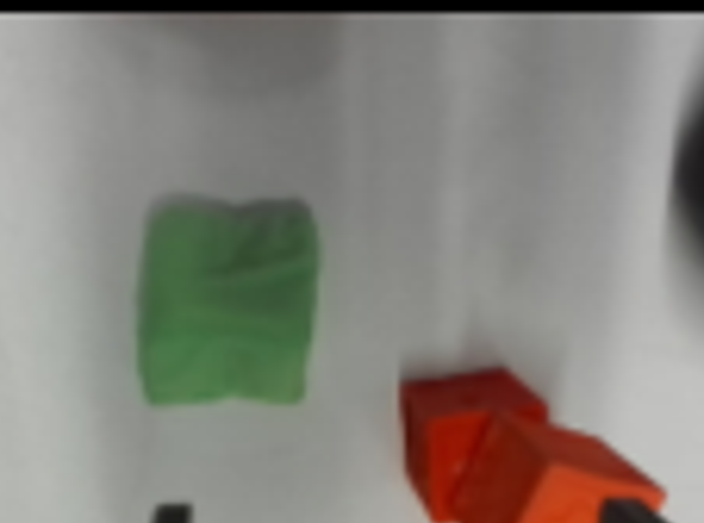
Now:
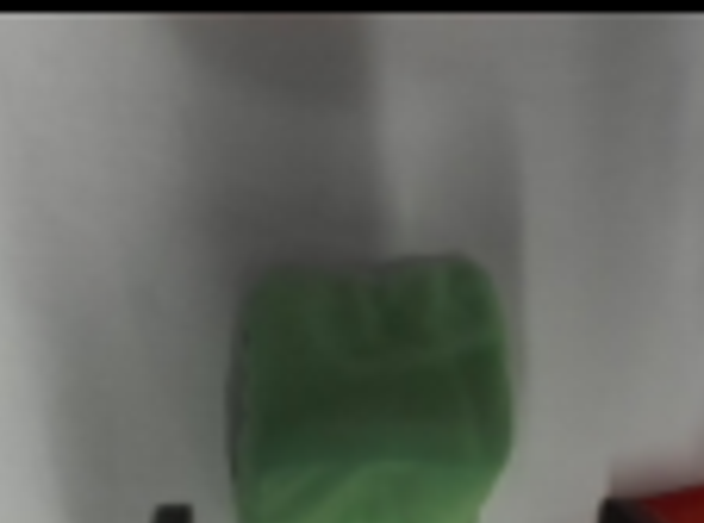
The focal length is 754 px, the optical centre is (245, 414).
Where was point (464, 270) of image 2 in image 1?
[297, 211]
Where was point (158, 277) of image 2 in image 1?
[88, 209]
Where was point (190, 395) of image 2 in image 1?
[109, 293]
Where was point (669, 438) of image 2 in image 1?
[442, 339]
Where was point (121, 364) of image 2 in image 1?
[61, 269]
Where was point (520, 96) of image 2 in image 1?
[339, 95]
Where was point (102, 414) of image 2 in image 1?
[48, 303]
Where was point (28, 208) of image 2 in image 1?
out of view
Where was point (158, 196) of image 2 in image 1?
[88, 152]
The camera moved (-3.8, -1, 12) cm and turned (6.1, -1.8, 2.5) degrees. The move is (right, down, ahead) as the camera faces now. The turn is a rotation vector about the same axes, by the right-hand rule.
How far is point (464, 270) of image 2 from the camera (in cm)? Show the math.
In image 1: (297, 211)
Lens distortion: small
Without the rotation = (297, 211) rotated by (-6.1, 1.8, -2.5) degrees = (312, 292)
Disparity in x = 312 − 464 = -152 px
Pixels from centre = 312 − 245 = 67 px
Depth = (focal length × move right − pixels from centre × move ahead) ÷ disparity = (754 × (-3.8) − 67 × 12) ÷ (-152) = (-2865.2 − 804) ÷ (-152) = -3669.2 ÷ (-152) = 24.1 cm
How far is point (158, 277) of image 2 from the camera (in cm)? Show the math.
In image 1: (88, 209)
Lens distortion: small
Without the rotation = (88, 209) rotated by (-6.1, 1.8, -2.5) degrees = (109, 300)
Disparity in x = 109 − 158 = -49 px
Pixels from centre = 109 − 245 = -136 px
Depth = (focal length × move right − pixels from centre × move ahead) ÷ disparity = (754 × (-3.8) − (-136) × 12) ÷ (-49) = (-2865.2 − (-1632)) ÷ (-49) = -1233.2 ÷ (-49) = 25.2 cm
